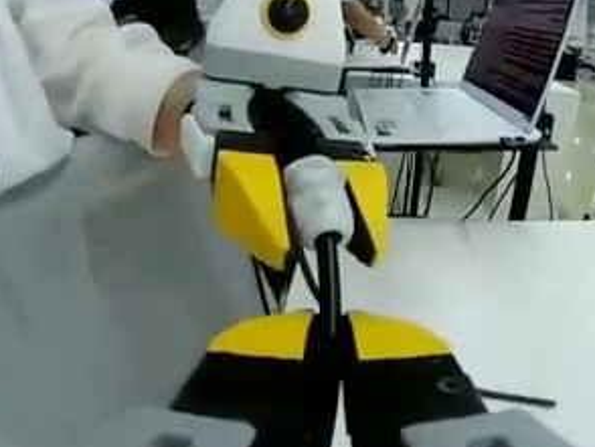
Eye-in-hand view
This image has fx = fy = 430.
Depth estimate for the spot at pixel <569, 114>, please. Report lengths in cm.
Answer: 168.3 cm
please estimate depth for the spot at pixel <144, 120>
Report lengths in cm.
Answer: 28.2 cm
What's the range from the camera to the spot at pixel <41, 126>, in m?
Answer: 0.240 m
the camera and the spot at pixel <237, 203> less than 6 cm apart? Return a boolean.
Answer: False
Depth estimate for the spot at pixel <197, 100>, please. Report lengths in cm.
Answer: 19.7 cm
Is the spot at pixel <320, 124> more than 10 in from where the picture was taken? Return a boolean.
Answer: False
